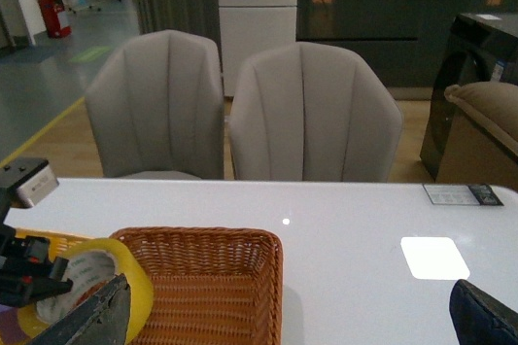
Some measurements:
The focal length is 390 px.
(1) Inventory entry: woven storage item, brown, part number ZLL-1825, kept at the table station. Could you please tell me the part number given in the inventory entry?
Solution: The part number given in the entry is ZLL-1825.
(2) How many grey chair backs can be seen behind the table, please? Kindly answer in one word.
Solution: Two
(3) Shift needed to aim at the basket located at (210, 334), excluding any forward motion? No need to be exact. Use a full sentence.
Solution: For a straight-on approach to the basket located at (210, 334), shift the end effector 3 inches to the left and 12 inches down.
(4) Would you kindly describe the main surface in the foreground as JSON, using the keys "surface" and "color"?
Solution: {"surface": "table", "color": "white"}
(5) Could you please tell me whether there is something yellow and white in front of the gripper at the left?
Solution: Yes, there is a rounded yellow and white object at the gripper on the left.
